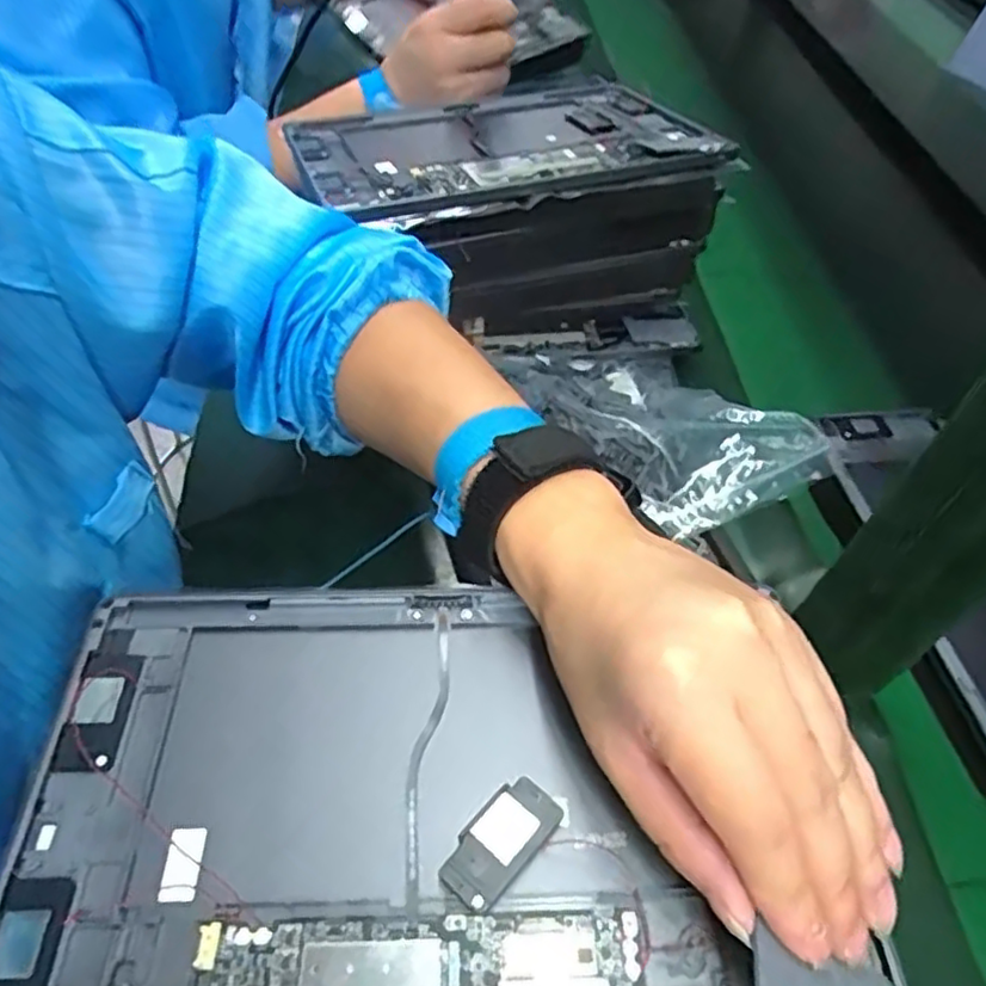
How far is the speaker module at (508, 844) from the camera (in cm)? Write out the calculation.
Edges: (543, 790), (455, 895)
True span ≈ 4.2 cm
Span in the image = √((543 - 455)² + (895 - 790)²) = 137 px
Focal length ≈ 740 px
Distance from the camera = focal length × true span / span in the image = 740 × 4.2 / 137 = 22.7 cm
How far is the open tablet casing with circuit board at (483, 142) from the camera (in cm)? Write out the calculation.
Edges: (302, 186), (706, 127)
True span ≈ 25.8 cm
Span in the image = √((706 - 302)² + (186 - 127)²) = 408 px
Distance from the camera = focal length × true span / span in the image = 740 × 25.8 / 408 = 46.8 cm
